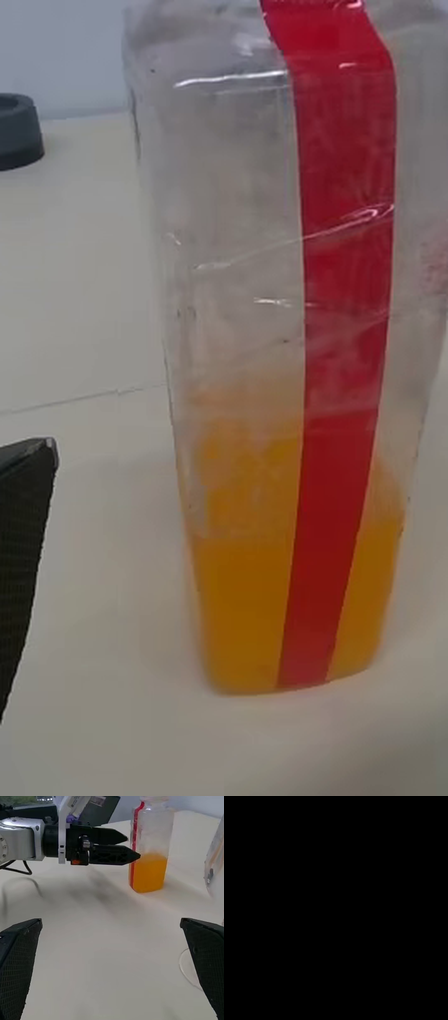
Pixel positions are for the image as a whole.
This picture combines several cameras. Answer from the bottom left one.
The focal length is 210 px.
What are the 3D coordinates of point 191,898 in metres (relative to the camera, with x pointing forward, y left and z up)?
(0.336, -0.123, 0.015)

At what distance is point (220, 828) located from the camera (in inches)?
5.99

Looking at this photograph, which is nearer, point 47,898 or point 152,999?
point 152,999

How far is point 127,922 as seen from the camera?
291 millimetres

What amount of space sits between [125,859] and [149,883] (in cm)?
6.5

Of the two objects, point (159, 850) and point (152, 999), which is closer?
point (152, 999)

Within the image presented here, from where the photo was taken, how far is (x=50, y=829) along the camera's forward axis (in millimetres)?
290

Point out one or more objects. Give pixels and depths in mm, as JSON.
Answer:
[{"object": "bottle", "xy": [151, 847], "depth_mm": 311}]

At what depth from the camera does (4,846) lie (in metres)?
0.27

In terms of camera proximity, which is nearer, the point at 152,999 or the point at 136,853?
the point at 152,999

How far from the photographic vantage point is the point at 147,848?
31.1cm

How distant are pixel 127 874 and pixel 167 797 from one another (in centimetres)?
15.7

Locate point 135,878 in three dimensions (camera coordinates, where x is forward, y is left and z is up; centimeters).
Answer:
(34.0, -3.7, 4.8)

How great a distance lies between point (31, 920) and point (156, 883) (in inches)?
11.03

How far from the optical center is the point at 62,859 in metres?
0.30

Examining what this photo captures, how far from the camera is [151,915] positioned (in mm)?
304

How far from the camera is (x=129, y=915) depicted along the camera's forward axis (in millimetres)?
305

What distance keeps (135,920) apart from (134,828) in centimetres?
13.2
